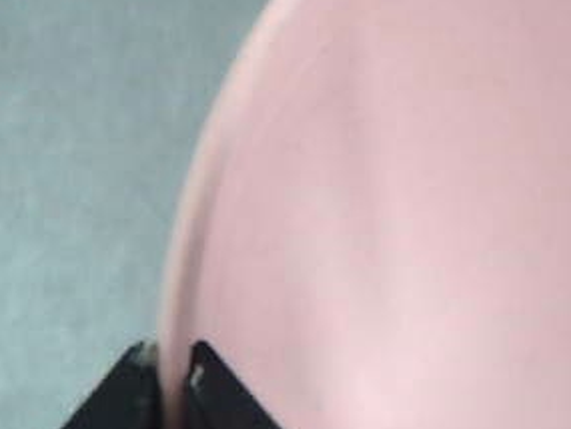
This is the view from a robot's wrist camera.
In the comparison between point (287,347) and point (529,253), the closer to the camera is point (287,347).
Point (477,291) and point (465,387) are 21 mm apart.
The photo places point (409,243) at a depth of 198 mm.
The distance from the camera to point (371,105) is 192 mm.
From the lens, point (477,291) is about 207 mm away.
Relative to the camera, point (389,291) sits at a depth of 195 mm.
The actual distance between point (529,253) and point (409,243) is close to 32 mm.
